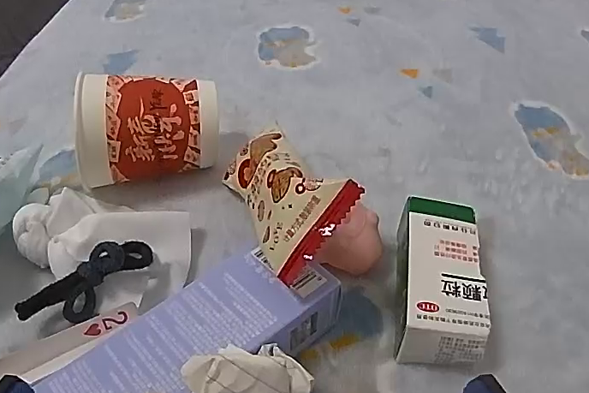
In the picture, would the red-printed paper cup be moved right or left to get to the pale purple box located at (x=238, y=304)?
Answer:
Right.
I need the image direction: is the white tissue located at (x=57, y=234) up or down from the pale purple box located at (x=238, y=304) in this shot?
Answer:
Up.
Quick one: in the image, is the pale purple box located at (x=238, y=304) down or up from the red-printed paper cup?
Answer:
Down.
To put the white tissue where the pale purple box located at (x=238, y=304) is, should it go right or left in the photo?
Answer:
Right.
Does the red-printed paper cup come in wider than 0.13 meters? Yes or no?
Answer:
No.
